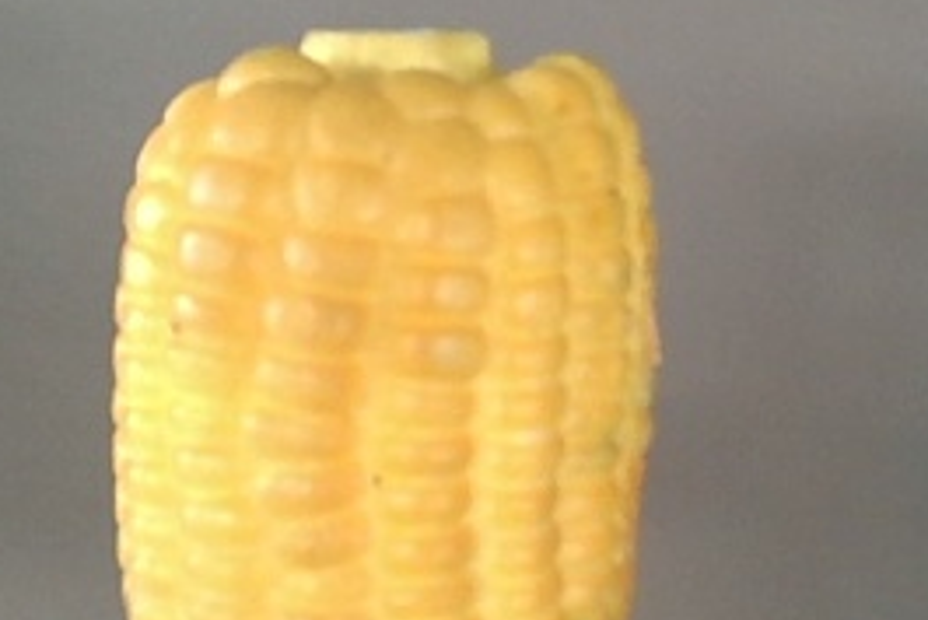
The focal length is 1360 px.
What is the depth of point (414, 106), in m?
0.112
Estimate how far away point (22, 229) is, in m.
0.424
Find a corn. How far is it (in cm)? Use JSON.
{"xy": [383, 306], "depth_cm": 10.7}
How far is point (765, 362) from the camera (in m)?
0.400
